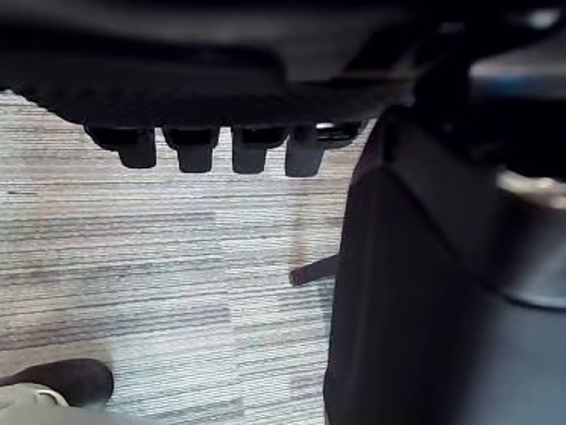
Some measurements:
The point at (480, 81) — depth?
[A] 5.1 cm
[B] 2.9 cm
A

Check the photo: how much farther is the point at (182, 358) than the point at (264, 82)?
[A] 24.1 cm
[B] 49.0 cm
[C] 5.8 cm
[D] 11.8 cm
B

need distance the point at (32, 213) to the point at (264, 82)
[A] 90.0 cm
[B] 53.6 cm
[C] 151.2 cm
B

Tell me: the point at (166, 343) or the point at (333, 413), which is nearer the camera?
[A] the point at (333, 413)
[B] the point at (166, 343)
A

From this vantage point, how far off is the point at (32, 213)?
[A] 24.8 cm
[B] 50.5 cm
B

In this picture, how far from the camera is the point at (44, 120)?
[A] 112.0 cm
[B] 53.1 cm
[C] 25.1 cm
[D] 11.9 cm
B

